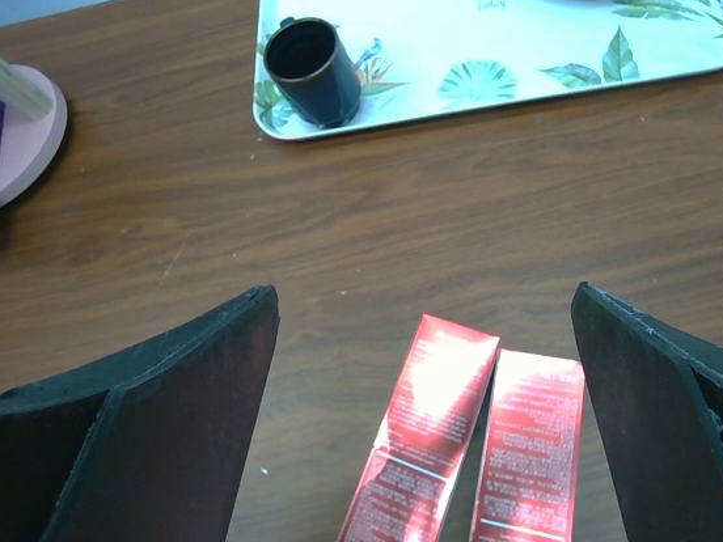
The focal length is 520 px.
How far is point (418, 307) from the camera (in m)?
0.397
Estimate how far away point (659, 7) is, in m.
0.469
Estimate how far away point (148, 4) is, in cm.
58.9
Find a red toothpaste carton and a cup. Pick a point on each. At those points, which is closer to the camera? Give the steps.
Red toothpaste carton: at (401, 499), depth ≈ 30.7 cm
Cup: at (322, 93), depth ≈ 41.9 cm
Comparison: 30.7 < 41.9
Closer to the camera: red toothpaste carton
